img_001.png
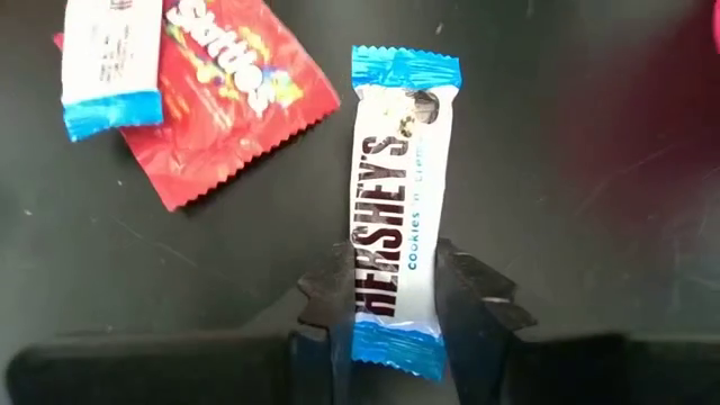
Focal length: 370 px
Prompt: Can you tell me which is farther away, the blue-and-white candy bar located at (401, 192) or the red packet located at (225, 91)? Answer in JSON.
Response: {"answer": "red packet"}

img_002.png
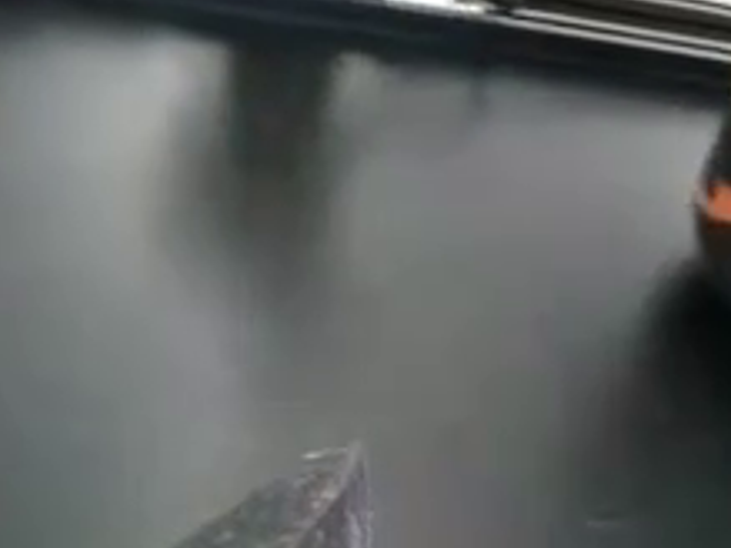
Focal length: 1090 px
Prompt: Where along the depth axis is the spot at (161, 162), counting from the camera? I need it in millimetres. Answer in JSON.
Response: {"answer_mm": 413}

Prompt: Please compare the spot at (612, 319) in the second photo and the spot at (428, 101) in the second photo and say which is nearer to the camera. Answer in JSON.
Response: {"answer": "spot at (612, 319) in the second photo"}

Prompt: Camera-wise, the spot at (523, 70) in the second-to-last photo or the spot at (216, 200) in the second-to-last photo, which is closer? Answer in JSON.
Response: {"answer": "spot at (216, 200) in the second-to-last photo"}

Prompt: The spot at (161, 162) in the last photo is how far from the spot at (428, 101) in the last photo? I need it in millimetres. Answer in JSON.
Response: {"answer_mm": 131}

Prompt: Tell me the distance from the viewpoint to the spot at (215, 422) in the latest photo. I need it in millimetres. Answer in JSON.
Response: {"answer_mm": 325}

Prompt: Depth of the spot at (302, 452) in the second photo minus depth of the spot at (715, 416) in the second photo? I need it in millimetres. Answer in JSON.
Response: {"answer_mm": -48}

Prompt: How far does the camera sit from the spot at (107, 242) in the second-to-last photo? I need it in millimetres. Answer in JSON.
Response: {"answer_mm": 128}

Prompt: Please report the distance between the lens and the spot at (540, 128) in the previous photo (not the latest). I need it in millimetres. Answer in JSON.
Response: {"answer_mm": 149}

